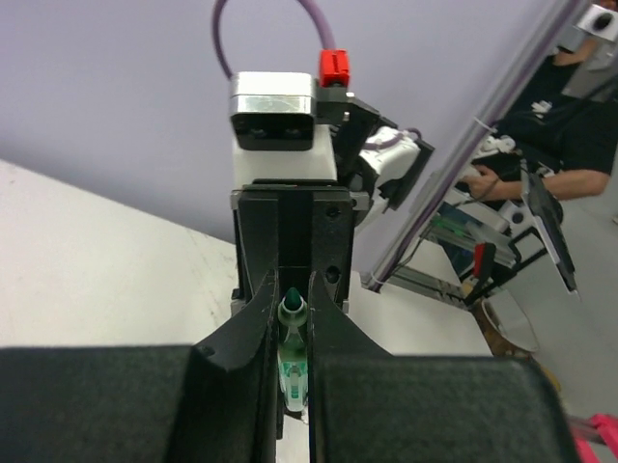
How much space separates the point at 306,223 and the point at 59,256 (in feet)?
1.760

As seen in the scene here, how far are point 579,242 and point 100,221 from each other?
102.02 inches

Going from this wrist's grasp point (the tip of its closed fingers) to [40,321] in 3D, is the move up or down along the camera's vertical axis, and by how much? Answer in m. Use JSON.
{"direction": "down", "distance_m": 0.089}

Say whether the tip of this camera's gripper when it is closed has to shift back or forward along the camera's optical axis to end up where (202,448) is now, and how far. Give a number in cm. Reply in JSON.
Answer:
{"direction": "back", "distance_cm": 10.6}

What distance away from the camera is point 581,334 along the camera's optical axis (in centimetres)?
215.2

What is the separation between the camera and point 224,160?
29.07 inches

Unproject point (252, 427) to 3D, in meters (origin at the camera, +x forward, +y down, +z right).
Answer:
(0.061, 0.032, -0.010)

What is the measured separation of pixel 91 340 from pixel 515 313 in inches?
103.31

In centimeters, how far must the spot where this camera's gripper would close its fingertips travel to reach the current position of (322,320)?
5.4

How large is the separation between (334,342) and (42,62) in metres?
0.800

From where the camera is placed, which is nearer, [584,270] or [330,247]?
[330,247]

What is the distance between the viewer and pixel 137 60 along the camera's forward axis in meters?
0.641

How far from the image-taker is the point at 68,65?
64.4cm

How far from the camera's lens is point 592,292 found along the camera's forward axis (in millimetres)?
2160

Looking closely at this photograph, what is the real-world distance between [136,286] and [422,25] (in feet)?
2.061

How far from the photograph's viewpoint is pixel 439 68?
2.129 feet

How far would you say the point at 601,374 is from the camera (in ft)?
6.603

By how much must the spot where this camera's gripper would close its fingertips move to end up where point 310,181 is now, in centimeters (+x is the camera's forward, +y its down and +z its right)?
(6.9, -5.5, 0.6)

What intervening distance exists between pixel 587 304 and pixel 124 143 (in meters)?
2.498

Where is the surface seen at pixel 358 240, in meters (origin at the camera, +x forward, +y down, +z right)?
(0.846, 0.014, 0.098)

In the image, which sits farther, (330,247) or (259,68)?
(259,68)

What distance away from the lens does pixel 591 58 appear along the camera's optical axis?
654 mm

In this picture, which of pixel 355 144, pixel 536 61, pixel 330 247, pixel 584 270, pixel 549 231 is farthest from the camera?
pixel 584 270

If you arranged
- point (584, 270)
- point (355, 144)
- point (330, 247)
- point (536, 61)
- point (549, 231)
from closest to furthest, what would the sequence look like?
point (330, 247)
point (355, 144)
point (549, 231)
point (536, 61)
point (584, 270)

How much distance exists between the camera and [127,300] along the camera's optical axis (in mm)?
567

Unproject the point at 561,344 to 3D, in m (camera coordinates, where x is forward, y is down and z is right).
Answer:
(2.250, 0.668, 1.490)

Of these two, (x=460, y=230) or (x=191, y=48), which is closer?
(x=191, y=48)
